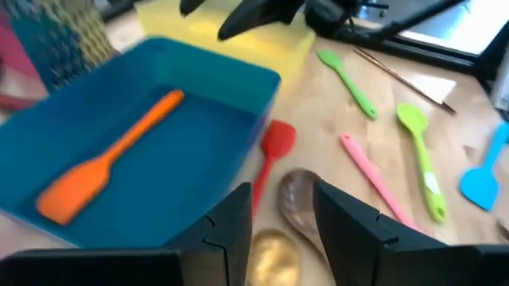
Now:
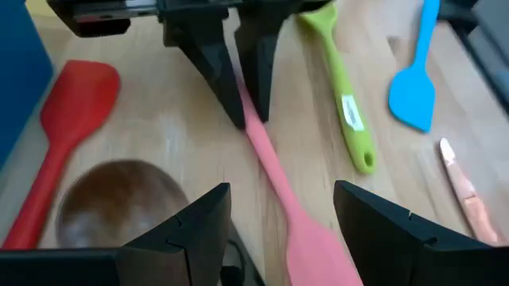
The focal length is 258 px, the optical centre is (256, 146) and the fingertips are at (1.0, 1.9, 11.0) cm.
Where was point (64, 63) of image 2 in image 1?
[272, 120]
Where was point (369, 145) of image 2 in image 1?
[442, 204]
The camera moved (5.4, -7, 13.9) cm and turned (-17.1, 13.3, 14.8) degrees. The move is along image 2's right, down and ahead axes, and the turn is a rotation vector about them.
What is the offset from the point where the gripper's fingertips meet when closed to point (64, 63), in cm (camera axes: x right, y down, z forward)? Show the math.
Match in image 1: (272, 120)
Lens distortion: small
Corrected for the turn = (272, 120) rotated by (17.1, -13.3, -14.8) degrees = (192, 41)
Disparity in x = 192 − 64 = 128 px
Pixels from centre = 192 − 256 = -64 px
Depth = (focal length × move right − pixels from centre × move ahead) ÷ disparity = (258 × 5.4 − (-64) × 13.9) ÷ 128 = (1393.2 − (-889.6)) ÷ 128 = 2282.8 ÷ 128 = 17.8 cm
Right of the camera ≈ -13.4 cm
Down from the camera ≈ -5.7 cm
From the fingertips = (right, down, depth) − fingertips = (-13.4, -5.7, 17.8) − (1.0, 1.9, 11.0) = (-14.4, -7.6, 6.8) cm
Would closing now pinch that exact spot? no
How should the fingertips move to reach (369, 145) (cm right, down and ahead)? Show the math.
Match in image 1: (442, 204)
Lens distortion: small
Corrected for the turn = (442, 204) rotated by (17.1, -13.3, -14.8) degrees = (362, 88)
Disparity in y = 88 − 145 = -57 px
Pixels from centre = 88 − 146 = -58 px
Depth = (focal length × move down − pixels from centre × move ahead) ÷ disparity = (258 × (-7) − (-58) × 13.9) ÷ (-57) = (-1806 − (-806.2)) ÷ (-57) = -999.8 ÷ (-57) = 17.5 cm
Right of the camera = (x − centre x) × depth ÷ focal length = (369 − 256) × 17.5 ÷ 258 = 7.7 cm
Down from the camera = (y − centre y) × depth ÷ focal length = (145 − 146) × 17.5 ÷ 258 = -0.1 cm
From the fingertips = (right, down, depth) − fingertips = (7.7, -0.1, 17.5) − (1.0, 1.9, 11.0) = (6.7, -2.0, 6.5) cm
Would closing now pinch that exact spot? no
